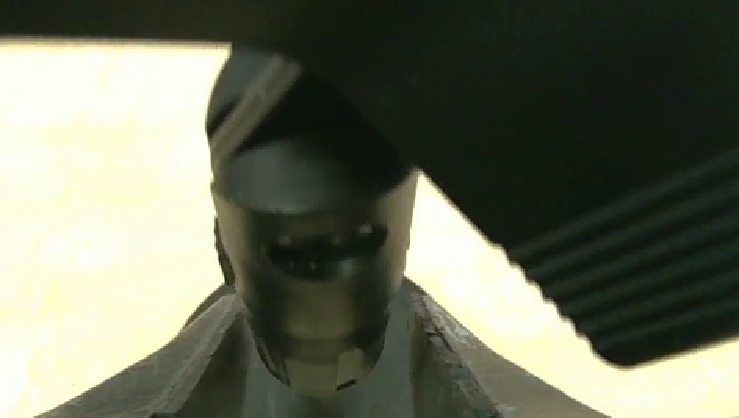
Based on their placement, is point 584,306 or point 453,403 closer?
point 584,306

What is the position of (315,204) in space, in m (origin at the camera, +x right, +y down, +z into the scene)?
(-0.005, 0.000, 0.065)

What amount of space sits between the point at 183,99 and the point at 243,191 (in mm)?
231

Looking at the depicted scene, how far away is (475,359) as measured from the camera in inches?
4.09

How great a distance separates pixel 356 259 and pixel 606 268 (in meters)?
0.03

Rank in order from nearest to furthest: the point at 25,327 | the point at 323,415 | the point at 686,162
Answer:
the point at 686,162, the point at 323,415, the point at 25,327

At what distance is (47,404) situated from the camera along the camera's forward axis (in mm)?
231

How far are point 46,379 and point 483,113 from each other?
0.751 feet

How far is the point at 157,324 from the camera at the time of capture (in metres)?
0.24

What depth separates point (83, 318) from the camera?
0.799 ft

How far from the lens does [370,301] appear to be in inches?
3.40

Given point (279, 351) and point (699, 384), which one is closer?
point (279, 351)

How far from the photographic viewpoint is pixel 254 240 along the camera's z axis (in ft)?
0.23

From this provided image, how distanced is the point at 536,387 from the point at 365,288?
0.03m

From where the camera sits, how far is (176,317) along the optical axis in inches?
9.69

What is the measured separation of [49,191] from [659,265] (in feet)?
0.84

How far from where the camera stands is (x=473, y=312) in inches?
10.02

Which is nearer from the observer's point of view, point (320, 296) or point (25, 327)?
point (320, 296)

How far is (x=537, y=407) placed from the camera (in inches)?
3.33

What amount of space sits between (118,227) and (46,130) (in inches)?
2.20

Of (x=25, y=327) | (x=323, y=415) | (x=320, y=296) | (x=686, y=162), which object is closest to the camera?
(x=686, y=162)

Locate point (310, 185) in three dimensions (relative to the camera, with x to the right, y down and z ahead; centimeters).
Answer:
(-0.6, -0.2, 6.5)

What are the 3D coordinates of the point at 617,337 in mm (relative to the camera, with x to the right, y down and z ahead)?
(22, 11, 62)
